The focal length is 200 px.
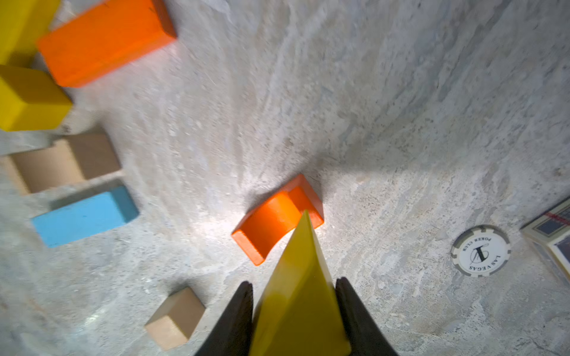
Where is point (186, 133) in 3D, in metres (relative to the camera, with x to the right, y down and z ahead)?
(-0.078, -0.031, 0.153)

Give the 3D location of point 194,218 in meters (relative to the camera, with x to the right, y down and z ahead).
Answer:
(-0.080, 0.034, 0.172)

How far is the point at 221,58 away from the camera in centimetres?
13.8

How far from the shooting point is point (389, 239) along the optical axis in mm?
160

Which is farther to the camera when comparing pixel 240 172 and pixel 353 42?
pixel 240 172

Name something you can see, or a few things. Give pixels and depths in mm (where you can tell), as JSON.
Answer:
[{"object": "worktop", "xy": [401, 123], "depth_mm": 138}, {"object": "yellow wedge", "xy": [300, 307]}, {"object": "orange arch", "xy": [278, 218], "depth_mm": 145}]

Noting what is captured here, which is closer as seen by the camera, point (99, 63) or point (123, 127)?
point (99, 63)

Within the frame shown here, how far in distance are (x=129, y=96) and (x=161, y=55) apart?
39mm

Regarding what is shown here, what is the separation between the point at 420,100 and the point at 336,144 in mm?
60

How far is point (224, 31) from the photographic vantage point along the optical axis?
0.134 metres

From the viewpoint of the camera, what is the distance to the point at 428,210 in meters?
0.151

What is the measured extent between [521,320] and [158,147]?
0.327 m

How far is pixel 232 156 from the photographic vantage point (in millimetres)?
155

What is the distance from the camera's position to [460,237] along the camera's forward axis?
15.3 centimetres

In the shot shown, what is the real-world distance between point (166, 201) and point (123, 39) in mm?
110

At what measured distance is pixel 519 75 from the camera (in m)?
0.125

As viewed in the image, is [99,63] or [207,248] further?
[207,248]

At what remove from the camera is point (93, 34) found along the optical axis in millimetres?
129
